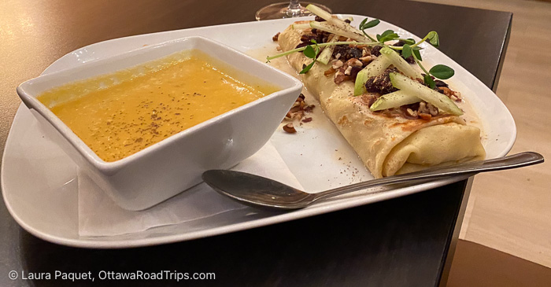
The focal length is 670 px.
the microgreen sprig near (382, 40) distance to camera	49.4 cm
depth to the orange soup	39.2 cm
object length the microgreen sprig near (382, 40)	13.7 cm
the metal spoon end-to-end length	18.1 cm
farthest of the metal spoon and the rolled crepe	The rolled crepe
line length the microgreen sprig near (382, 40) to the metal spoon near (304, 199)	18.2 cm
